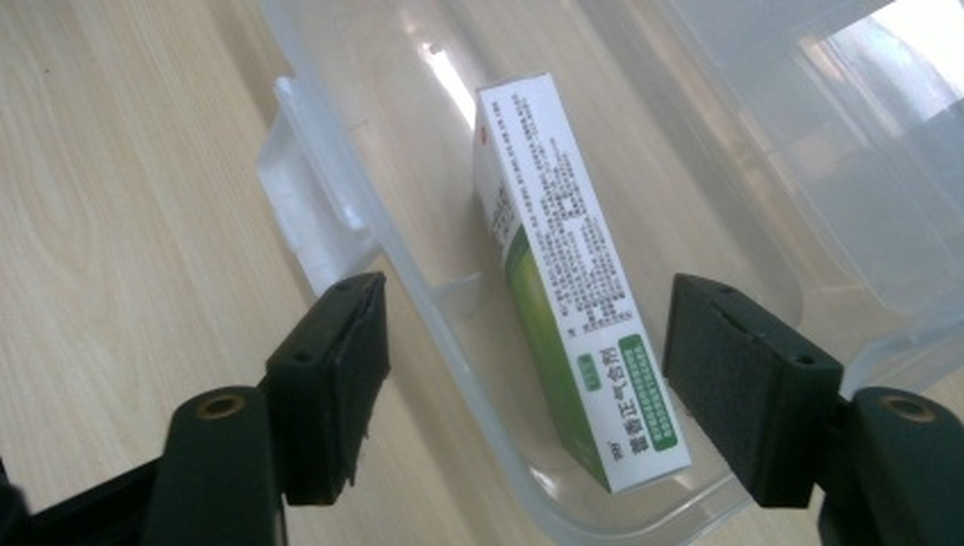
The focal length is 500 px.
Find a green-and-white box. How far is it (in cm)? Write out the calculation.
Pixel: (610, 408)
Opposite edges: (497, 87), (637, 483)
Size in pixels = sqrt((637 - 497)^2 + (483 - 87)^2) = 420 px
Physical size ≈ 13.6 cm
Depth = focal length * physical size / size in pixels = 500 * 13.6 / 420 = 16.2 cm
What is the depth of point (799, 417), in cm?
6.8
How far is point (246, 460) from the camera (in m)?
0.054
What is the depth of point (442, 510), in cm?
23.6
